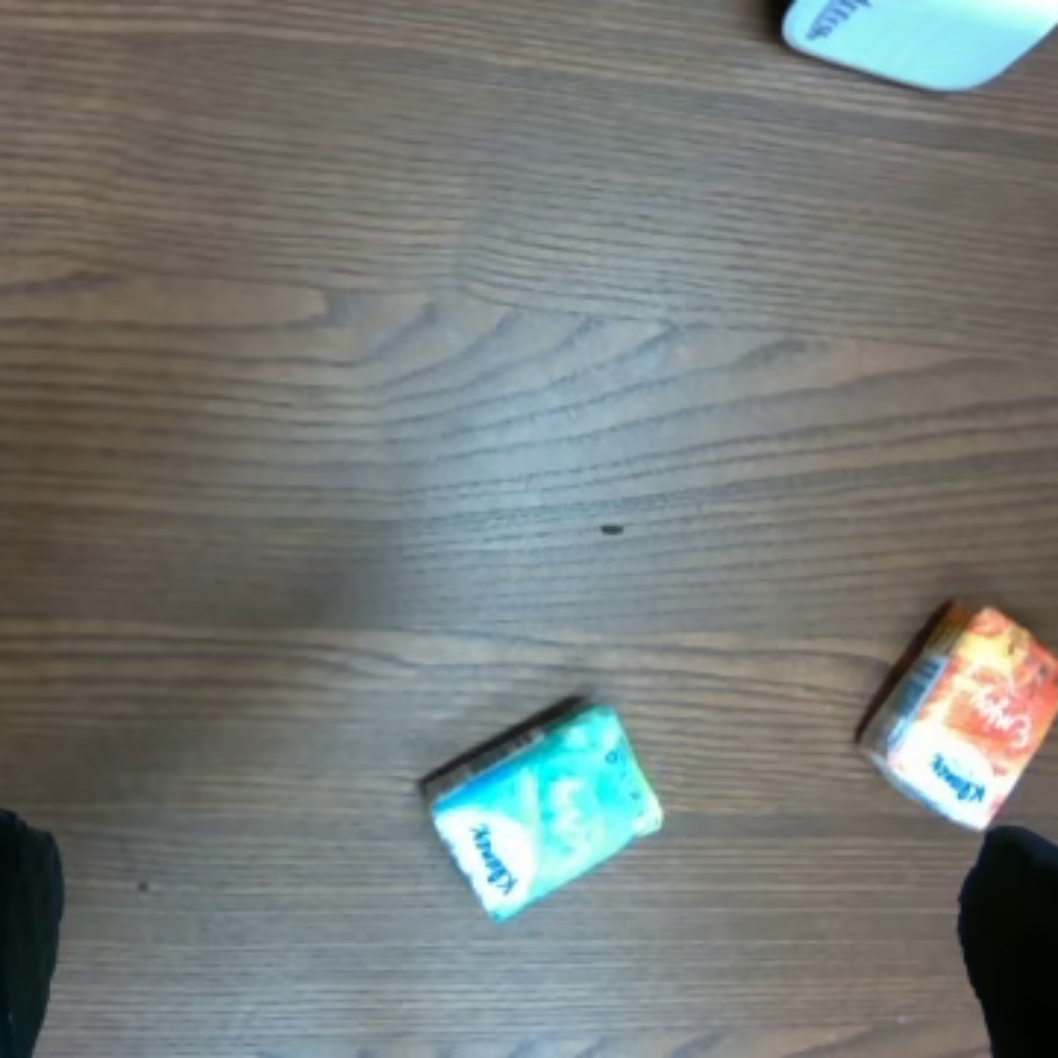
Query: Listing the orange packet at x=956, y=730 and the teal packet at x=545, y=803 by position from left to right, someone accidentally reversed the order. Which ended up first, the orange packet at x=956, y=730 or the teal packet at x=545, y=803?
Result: the orange packet
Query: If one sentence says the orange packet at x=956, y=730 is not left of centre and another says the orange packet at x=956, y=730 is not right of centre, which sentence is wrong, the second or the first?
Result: the second
